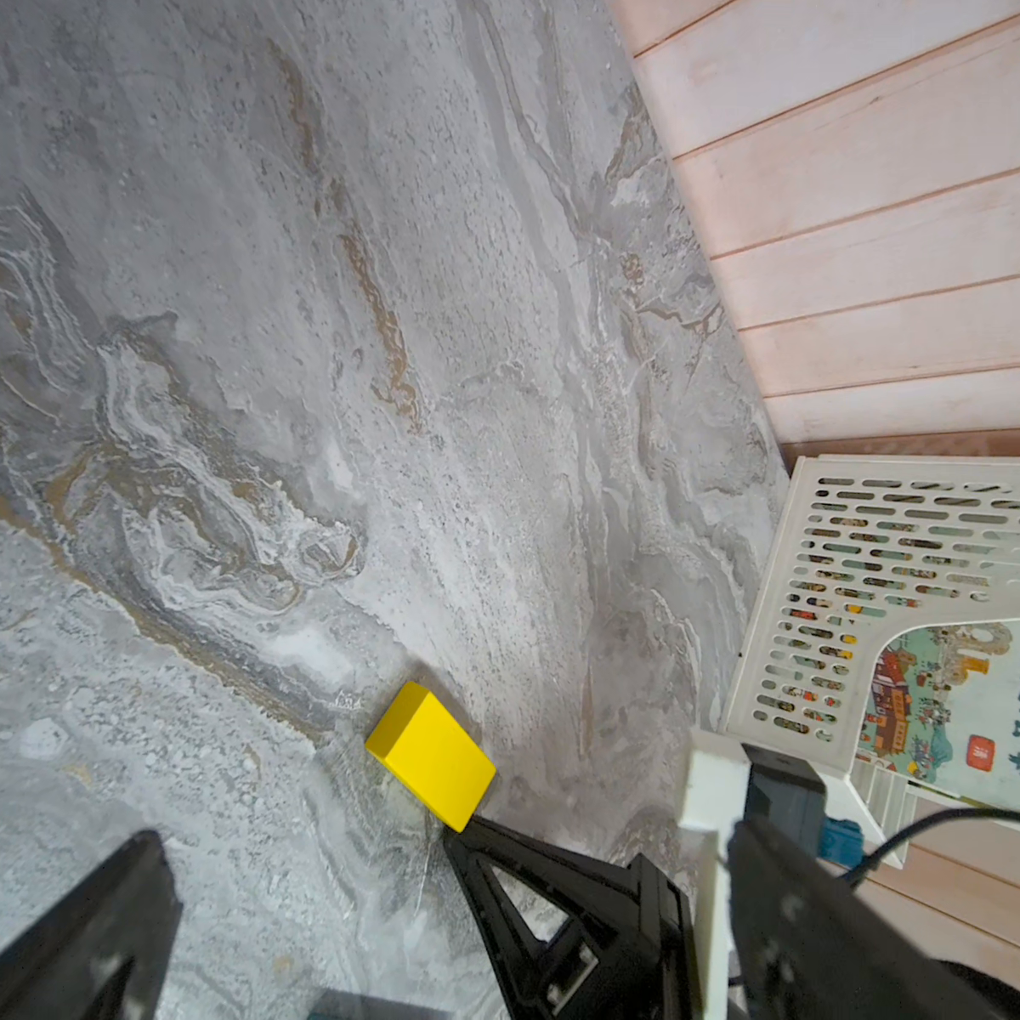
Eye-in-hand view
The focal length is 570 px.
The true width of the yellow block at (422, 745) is 3.0 cm.
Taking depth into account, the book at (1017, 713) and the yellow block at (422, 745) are 44.5 cm apart.
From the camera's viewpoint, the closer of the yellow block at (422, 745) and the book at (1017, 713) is the yellow block.
